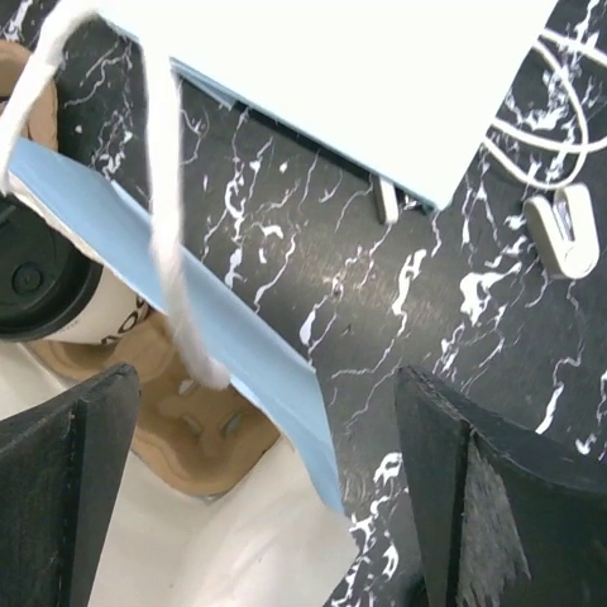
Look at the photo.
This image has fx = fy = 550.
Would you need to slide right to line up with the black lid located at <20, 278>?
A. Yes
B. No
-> B
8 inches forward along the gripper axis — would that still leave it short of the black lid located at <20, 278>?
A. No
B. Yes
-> A
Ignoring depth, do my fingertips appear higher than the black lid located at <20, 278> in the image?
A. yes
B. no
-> B
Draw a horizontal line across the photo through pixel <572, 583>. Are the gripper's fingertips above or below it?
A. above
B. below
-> A
